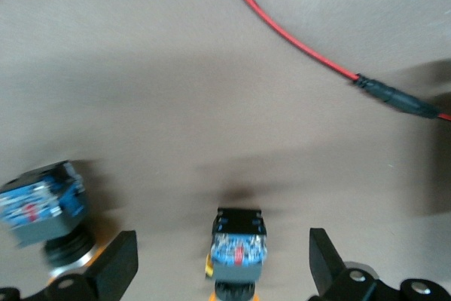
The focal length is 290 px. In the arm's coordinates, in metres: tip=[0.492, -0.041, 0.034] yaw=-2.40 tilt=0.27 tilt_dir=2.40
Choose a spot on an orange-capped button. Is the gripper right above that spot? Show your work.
Orange-capped button: pixel (236, 247)
Spot straight below the gripper: (226, 190)
Gap right in the picture ≈ 0.006 m
Gap up in the picture ≈ -0.025 m
Picture right, in the arm's axes = (cos(yaw), sin(yaw)) = (cos(-2.40), sin(-2.40)) = (-0.737, -0.675)
Picture up, in the arm's axes = (-sin(yaw), cos(yaw)) = (0.675, -0.737)
Move = gap right × picture right + gap up × picture up = 0.006 × (-0.737, -0.675) + (-0.025) × (0.675, -0.737) = (-0.021, 0.014) m
Target = tip + move = (0.492, -0.041) + (-0.021, 0.014) = (0.471, -0.027) m
Length of the move = √((-0.021)² + 0.014²) = 0.025 m
Lined up (within 0.02 m)? 0.025 ≥ 0.02, so no
